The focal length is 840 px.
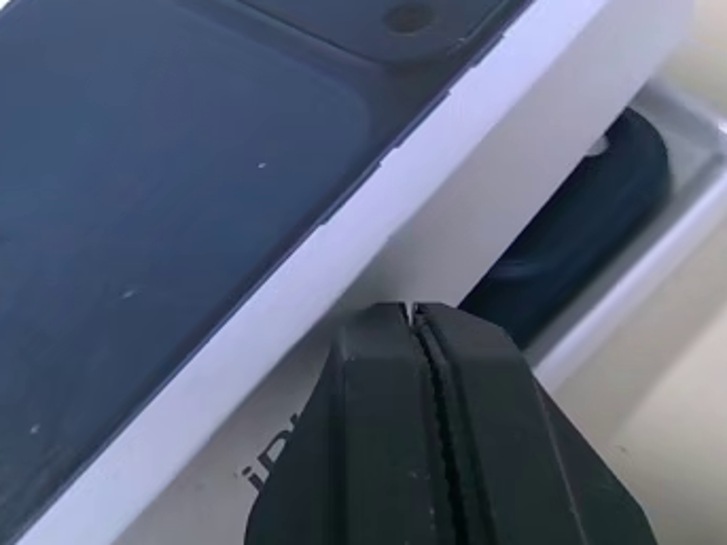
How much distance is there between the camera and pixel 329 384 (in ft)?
0.255

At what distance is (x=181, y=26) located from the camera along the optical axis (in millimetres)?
121

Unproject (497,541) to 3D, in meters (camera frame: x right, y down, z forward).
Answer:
(0.009, 0.019, 0.060)

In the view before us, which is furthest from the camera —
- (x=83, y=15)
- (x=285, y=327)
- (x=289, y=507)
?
(x=83, y=15)

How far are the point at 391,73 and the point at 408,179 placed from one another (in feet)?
0.057

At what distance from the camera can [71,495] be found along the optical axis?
0.085 m

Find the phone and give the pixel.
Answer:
(579,213)

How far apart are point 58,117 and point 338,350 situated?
6.1 cm

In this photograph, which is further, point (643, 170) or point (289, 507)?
point (643, 170)

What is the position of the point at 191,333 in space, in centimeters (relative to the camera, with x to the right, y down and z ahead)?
(-1.9, 0.7, 9.3)

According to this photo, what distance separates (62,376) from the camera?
93mm

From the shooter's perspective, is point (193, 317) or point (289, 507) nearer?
point (289, 507)

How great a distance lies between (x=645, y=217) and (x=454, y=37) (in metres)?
0.050

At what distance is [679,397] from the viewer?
0.449 ft

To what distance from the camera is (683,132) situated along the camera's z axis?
146 millimetres

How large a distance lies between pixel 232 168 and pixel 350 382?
4.1cm

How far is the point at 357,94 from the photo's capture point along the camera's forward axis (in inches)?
4.20

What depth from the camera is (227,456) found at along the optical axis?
89 millimetres

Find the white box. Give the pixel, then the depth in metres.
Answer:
[683, 204], 0.139 metres
